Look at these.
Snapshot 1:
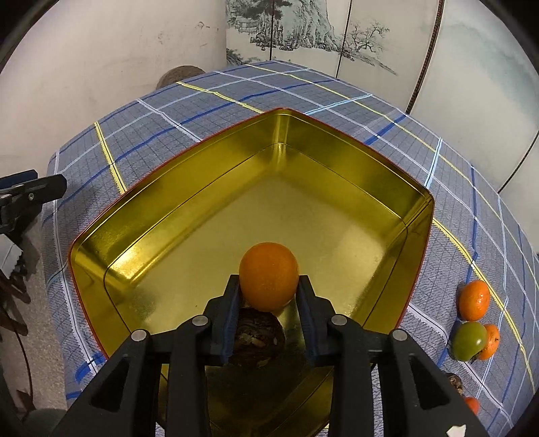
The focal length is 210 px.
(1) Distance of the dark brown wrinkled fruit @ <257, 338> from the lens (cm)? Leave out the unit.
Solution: 9.7
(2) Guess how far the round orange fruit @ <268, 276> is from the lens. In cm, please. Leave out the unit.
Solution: 9.5
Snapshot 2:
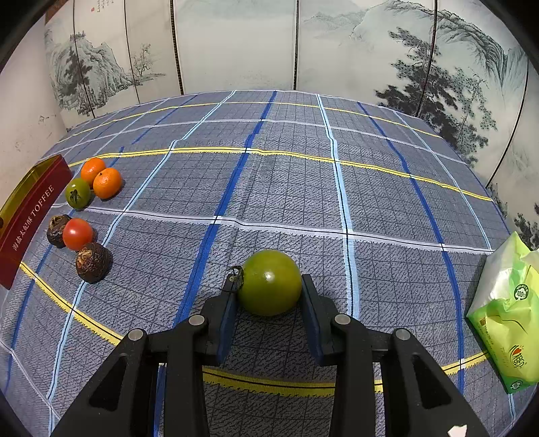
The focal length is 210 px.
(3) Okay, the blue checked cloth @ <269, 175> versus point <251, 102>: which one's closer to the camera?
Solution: blue checked cloth @ <269, 175>
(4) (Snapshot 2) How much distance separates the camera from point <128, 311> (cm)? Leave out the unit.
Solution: 11.1
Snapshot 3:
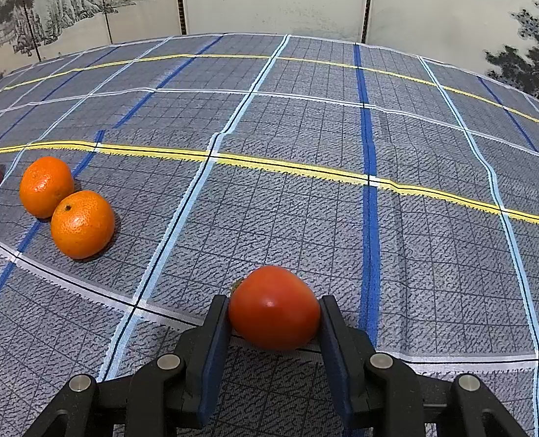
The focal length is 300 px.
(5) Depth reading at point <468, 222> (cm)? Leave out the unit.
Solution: 15.9
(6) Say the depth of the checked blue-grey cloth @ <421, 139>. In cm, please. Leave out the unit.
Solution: 21.7
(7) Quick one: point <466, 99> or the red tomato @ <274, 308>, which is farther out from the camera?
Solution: point <466, 99>
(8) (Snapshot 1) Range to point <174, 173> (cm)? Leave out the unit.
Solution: 14.5
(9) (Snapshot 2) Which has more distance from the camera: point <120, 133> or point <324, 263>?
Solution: point <120, 133>
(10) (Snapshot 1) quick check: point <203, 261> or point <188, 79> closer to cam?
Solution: point <203, 261>
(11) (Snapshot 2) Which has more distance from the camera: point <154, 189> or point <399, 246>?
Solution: point <154, 189>
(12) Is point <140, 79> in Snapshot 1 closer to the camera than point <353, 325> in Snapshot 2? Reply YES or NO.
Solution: NO.
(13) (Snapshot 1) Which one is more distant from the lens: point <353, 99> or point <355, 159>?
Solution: point <353, 99>
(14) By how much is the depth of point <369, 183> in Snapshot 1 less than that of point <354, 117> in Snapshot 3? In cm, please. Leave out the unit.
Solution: 5.4
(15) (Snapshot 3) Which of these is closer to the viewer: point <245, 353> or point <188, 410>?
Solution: point <188, 410>
